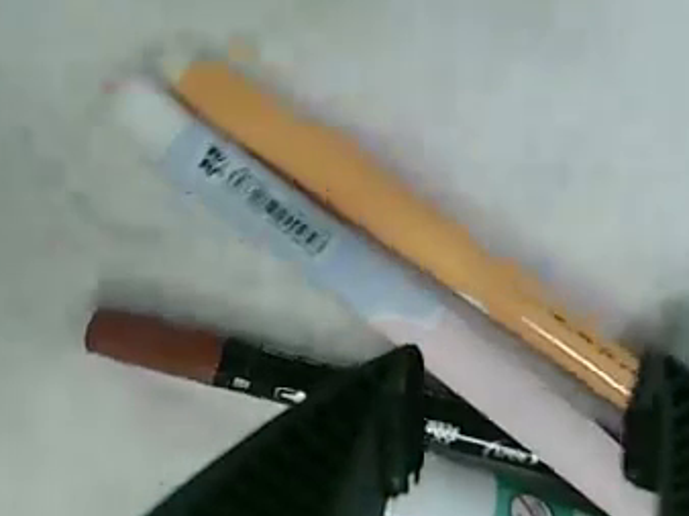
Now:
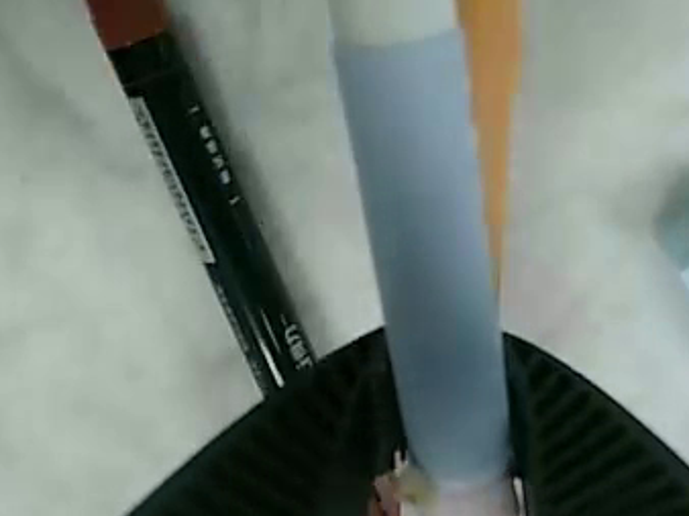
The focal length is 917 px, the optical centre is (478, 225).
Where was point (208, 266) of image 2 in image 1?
hidden
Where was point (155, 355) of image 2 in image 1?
out of view
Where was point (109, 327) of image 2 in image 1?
out of view
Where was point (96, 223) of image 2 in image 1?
hidden
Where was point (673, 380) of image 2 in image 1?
out of view
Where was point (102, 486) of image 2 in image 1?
out of view
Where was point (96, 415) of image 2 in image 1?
out of view
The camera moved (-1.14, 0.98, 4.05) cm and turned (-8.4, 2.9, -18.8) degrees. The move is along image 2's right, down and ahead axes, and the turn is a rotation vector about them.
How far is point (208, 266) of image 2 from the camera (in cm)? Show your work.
In image 1: hidden, so can't triangulate
Depth by eye ~ 15.3 cm
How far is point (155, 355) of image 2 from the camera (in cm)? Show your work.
In image 1: out of view, so can't triangulate
Depth by eye ~ 16.4 cm
